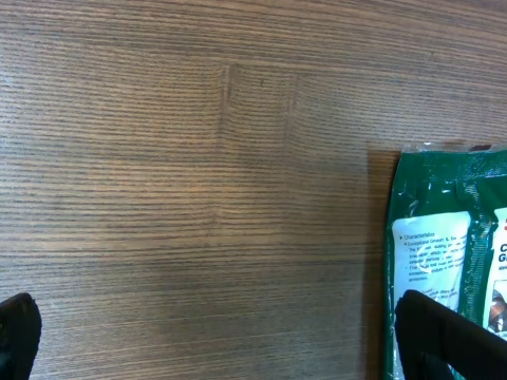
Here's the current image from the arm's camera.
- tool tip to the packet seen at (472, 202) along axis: 11.4 centimetres
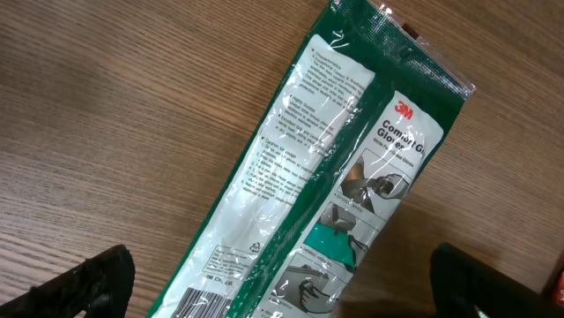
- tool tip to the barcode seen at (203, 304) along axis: 6.8 centimetres
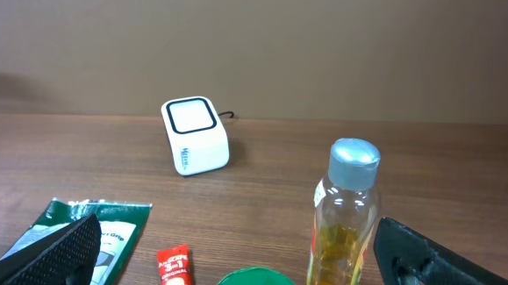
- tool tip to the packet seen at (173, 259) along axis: 13.8 centimetres
